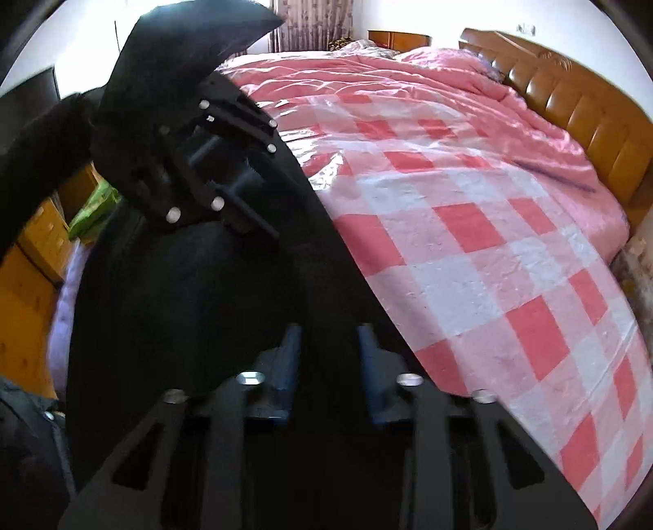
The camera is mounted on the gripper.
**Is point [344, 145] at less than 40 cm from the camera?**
yes

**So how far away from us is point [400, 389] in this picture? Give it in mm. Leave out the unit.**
73

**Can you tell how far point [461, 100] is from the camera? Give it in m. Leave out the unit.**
0.580

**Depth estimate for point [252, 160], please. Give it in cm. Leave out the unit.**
16.4

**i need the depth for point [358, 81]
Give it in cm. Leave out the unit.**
61.3

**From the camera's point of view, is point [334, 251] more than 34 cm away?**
no

